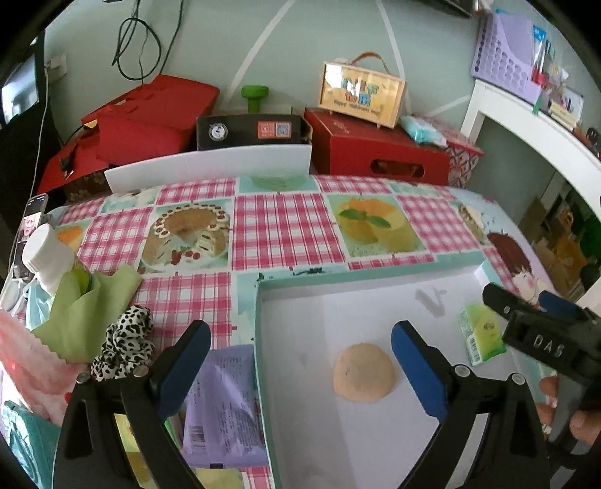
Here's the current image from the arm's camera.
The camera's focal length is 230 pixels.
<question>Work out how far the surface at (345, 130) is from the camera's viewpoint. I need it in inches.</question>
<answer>Maybe 17 inches.</answer>
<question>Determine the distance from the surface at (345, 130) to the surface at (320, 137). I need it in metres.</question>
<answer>Around 0.05 metres, point to point.</answer>
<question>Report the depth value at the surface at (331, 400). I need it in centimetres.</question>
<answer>Approximately 16 centimetres.</answer>
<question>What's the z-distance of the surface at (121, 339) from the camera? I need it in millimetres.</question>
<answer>The depth is 126 millimetres.</answer>
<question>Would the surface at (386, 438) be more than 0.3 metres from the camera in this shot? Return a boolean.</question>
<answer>false</answer>
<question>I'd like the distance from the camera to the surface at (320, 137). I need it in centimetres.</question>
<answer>Maybe 44 centimetres.</answer>
